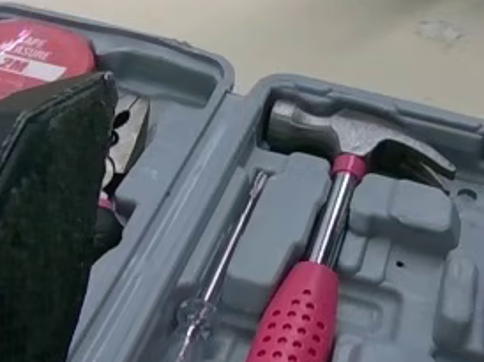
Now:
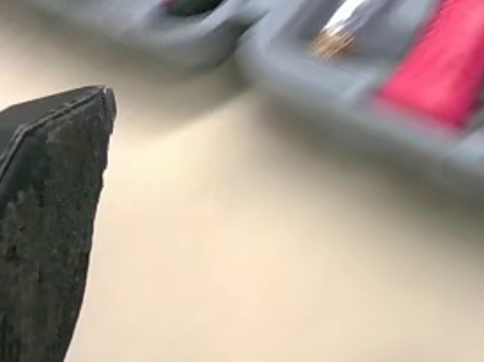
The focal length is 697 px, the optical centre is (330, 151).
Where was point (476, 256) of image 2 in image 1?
out of view
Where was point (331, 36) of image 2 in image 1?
out of view
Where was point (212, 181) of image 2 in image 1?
out of view
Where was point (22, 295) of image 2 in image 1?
on the gripper
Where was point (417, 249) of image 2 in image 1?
out of view
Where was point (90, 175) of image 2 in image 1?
on the gripper
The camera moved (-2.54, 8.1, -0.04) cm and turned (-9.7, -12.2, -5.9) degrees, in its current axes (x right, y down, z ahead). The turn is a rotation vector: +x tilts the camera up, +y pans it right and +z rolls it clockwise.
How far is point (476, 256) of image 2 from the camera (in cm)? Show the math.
Same point in image 1: out of view, so can't triangulate
Depth ≈ 15.2 cm
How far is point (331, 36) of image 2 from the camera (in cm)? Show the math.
Same point in image 1: out of view, so can't triangulate
Depth ≈ 17.8 cm
